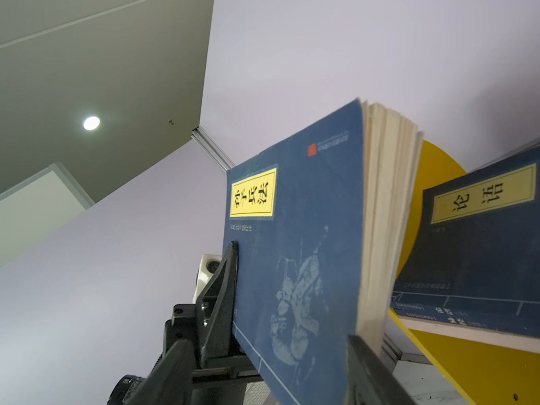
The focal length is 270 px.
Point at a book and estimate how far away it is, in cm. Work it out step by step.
Location: (319, 194)
Opposite edges: (276, 399), (333, 112)
Apparent size = √((333 - 276)² + (399 - 112)²) = 293 px
Real size ≈ 13.2 cm
Distance = focal length × real size / apparent size = 270 × 13.2 / 293 = 12.2 cm
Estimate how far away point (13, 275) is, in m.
0.628
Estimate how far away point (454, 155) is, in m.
0.398
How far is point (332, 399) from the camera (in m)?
0.098
